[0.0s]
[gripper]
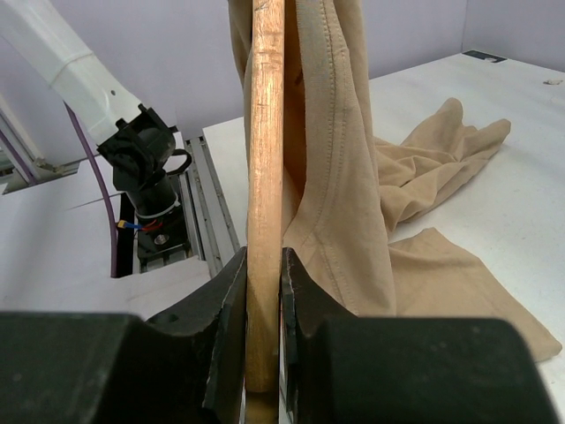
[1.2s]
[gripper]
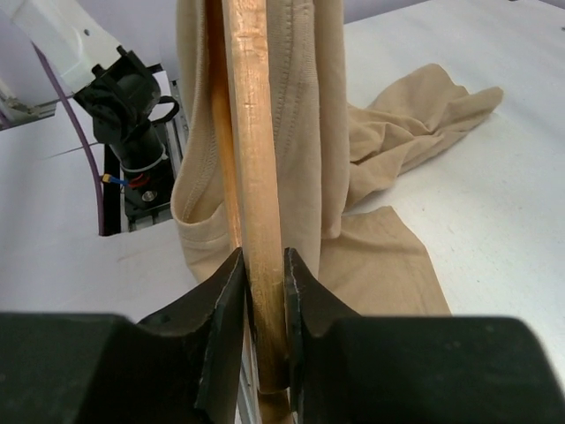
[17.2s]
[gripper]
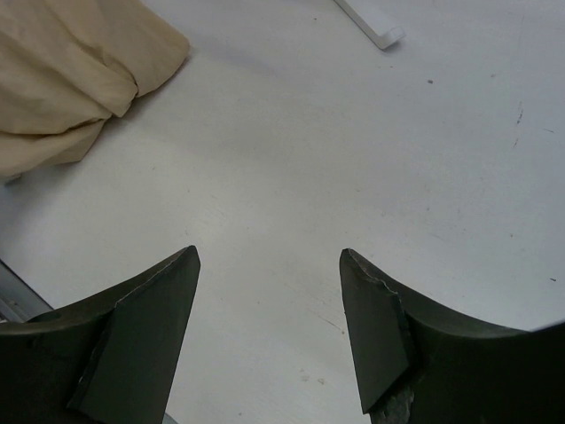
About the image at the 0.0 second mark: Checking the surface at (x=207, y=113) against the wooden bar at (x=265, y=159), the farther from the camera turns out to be the surface at (x=207, y=113).
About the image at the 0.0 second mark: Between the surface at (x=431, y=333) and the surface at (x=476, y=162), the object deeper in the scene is the surface at (x=476, y=162).
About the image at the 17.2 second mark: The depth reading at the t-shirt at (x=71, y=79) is 17.9 inches.
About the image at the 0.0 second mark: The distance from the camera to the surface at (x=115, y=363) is 1.3 inches.
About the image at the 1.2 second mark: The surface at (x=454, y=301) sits 12.2 inches from the camera.
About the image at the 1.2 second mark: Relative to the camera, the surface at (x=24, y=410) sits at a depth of 1.1 inches.
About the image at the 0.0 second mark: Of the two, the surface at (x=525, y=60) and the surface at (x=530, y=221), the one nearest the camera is the surface at (x=530, y=221).
